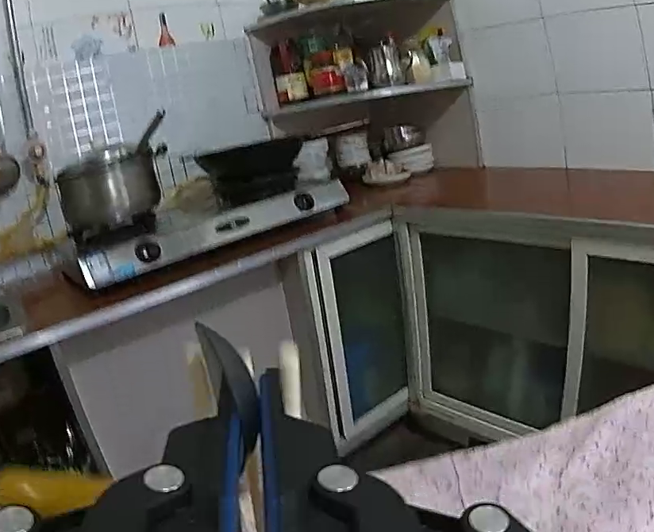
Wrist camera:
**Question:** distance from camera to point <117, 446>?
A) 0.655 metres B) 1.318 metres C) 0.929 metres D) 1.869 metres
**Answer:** C

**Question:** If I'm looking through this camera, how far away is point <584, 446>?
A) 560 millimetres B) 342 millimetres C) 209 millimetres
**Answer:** B

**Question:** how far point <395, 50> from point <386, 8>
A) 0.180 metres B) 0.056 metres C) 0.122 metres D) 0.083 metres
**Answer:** A

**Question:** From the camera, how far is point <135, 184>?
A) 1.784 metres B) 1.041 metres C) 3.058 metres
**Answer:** B

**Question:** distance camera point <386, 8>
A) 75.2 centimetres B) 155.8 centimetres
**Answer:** B

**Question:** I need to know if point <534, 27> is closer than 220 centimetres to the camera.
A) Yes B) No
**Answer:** A

